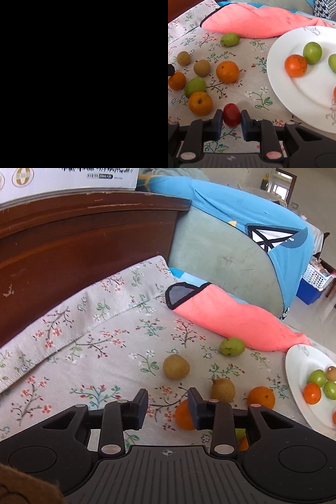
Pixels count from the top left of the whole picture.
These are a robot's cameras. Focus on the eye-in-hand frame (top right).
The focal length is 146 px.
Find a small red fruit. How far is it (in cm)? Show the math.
Position in the image: (232, 118)
Edges: (228, 103), (234, 126)
Size in the image = sqrt((234 - 228)^2 + (126 - 103)^2) = 24 px
Actual size ≈ 2.3 cm
Depth = focal length * actual size / size in the image = 146 * 2.3 / 24 = 14.0 cm
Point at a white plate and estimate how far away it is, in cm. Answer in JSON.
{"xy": [297, 104], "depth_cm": 15.6}
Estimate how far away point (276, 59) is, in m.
0.208
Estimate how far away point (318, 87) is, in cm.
16.9
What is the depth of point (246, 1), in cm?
44.3
